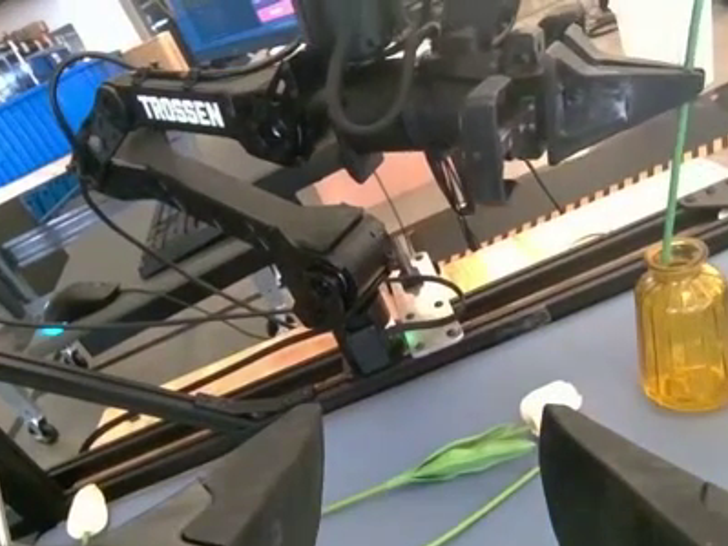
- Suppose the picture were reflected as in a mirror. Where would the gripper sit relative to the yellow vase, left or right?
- right
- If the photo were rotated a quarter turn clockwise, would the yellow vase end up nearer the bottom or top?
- bottom
